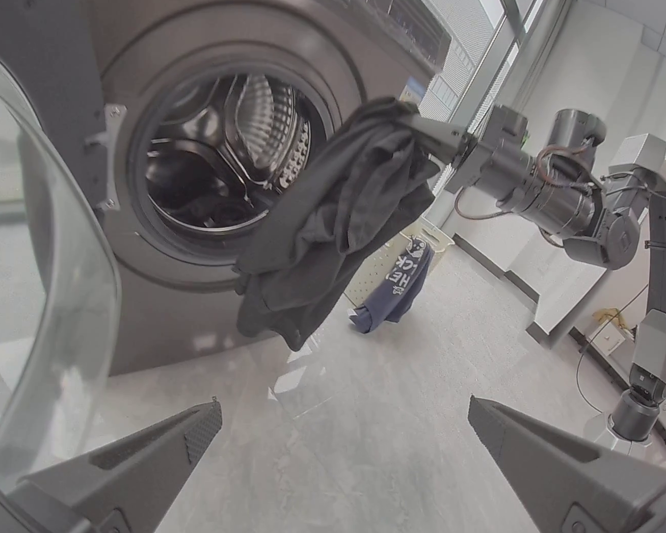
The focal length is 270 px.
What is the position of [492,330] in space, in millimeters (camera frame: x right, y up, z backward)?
(918, -367, -1357)

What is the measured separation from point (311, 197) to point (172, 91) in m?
0.21

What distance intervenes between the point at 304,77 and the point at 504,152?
27.7 cm

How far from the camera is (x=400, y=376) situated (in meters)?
0.81

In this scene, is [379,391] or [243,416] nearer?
[243,416]

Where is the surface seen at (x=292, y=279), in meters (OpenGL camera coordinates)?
(-0.043, -0.014, -0.277)

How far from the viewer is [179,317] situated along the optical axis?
0.46 m

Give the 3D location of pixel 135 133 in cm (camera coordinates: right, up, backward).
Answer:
(-22.6, 15.3, -24.2)

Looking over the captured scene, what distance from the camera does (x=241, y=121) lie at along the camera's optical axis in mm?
566

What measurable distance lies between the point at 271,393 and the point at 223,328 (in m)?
0.20

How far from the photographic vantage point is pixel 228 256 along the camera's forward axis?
0.45m

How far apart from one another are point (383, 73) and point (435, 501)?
91.7 cm

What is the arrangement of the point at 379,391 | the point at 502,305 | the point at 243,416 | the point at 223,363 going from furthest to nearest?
the point at 502,305 → the point at 379,391 → the point at 223,363 → the point at 243,416

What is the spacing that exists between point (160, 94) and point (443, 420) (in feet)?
3.22

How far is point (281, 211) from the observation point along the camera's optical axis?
25.1 cm

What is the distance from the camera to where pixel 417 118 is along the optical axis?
225 mm

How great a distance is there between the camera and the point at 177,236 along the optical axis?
36.7 centimetres

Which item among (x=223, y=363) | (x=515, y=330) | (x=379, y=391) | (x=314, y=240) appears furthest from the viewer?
(x=515, y=330)

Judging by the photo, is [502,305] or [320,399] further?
[502,305]

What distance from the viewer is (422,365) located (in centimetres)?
88.9

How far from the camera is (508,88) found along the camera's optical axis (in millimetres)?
1617

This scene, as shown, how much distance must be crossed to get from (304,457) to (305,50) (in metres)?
0.73
